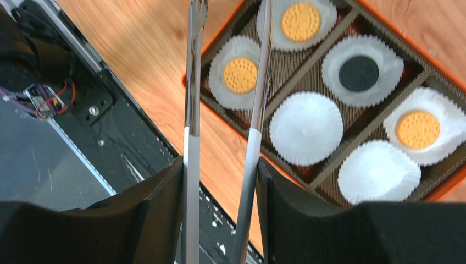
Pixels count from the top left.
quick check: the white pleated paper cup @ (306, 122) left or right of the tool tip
Right, as far as I can tell.

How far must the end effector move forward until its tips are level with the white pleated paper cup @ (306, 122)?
It's 12.8 centimeters.

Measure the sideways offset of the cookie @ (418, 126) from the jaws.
24.4 centimeters to the right, roughly.

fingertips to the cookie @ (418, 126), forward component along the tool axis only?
About 11.6 centimeters, forward only.

